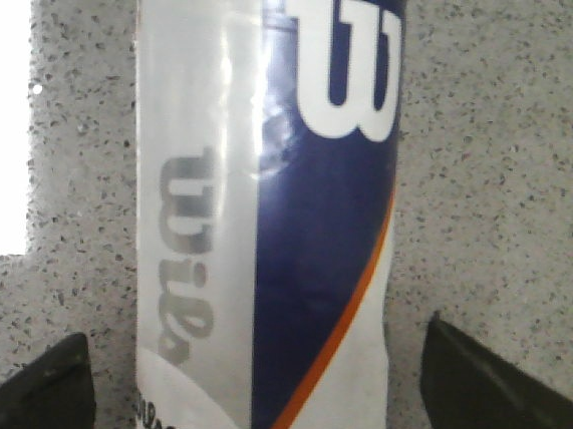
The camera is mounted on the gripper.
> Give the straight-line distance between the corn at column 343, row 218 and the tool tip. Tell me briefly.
I can't spot any corn.
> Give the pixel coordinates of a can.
column 262, row 251
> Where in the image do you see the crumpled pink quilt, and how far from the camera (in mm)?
This image doesn't seem to have a crumpled pink quilt in it.
